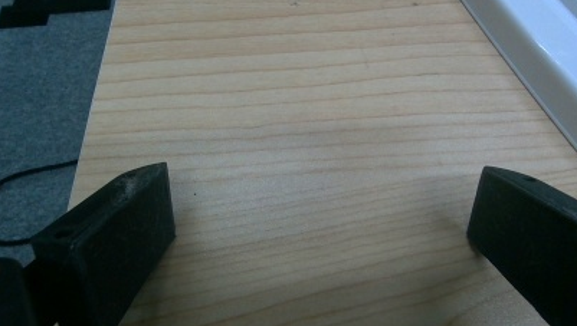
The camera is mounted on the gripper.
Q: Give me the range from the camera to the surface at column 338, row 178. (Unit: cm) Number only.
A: 10.3
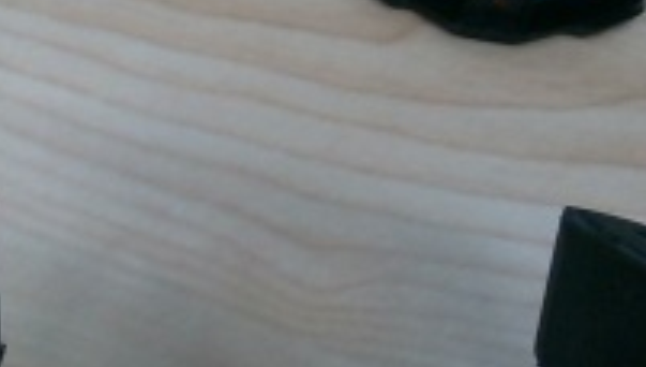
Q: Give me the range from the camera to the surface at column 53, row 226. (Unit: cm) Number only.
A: 13.1
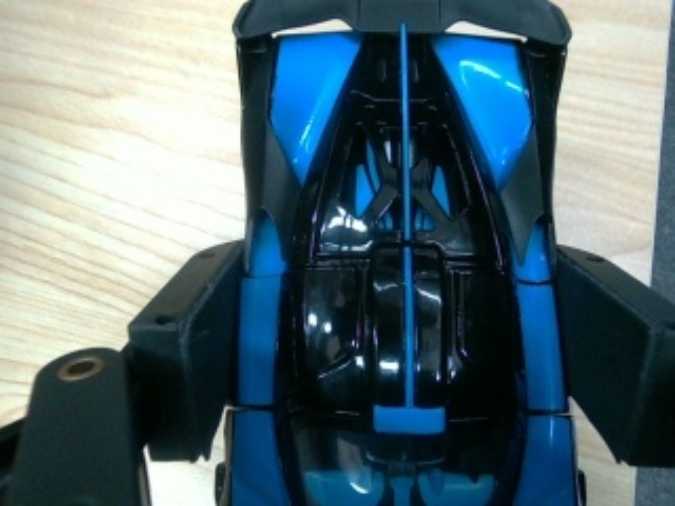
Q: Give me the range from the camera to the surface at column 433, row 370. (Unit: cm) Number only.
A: 7.9
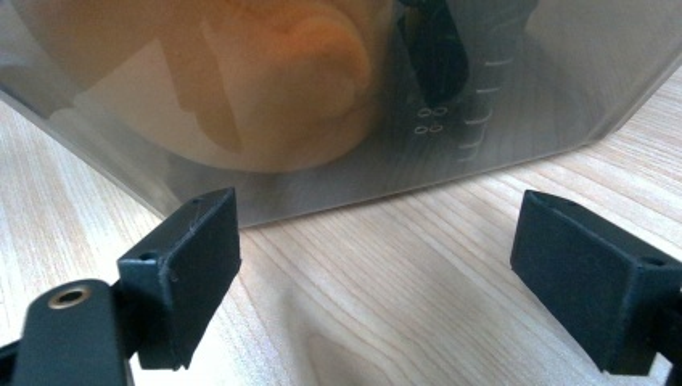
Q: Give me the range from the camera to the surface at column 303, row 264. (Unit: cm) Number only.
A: 12.7
